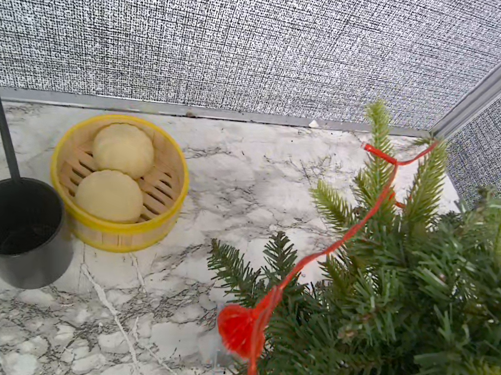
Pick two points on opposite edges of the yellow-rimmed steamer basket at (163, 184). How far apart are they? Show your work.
Real size ≈ 17.1 cm
Edges: (95, 117), (150, 245)
Size in the image = sqrt((150 - 95)^2 + (245 - 117)^2) = 139 px
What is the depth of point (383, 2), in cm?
52.2
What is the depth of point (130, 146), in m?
0.420
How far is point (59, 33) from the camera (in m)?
0.456
